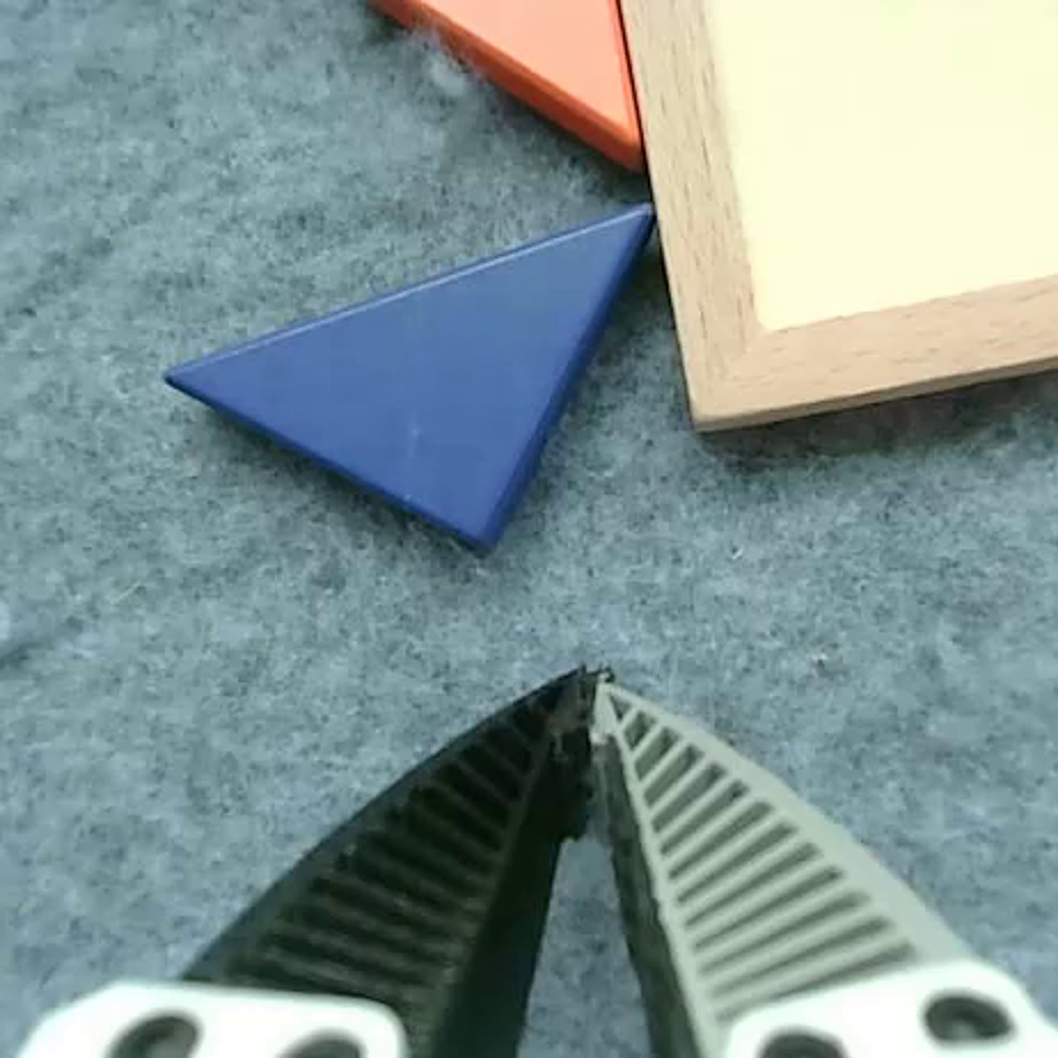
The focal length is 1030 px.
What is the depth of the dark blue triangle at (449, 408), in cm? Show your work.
Real size ~ 3.3 cm
Opposite edges: (408, 289), (495, 540)
Size in the image = sqrt((495 - 408)**2 + (540 - 289)**2) = 266 px
Distance from the camera = focal length * real size / size in the image = 1030 * 3.3 / 266 = 12.8 cm
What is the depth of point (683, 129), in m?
0.13
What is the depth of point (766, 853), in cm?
9.4
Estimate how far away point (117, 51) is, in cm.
14.5
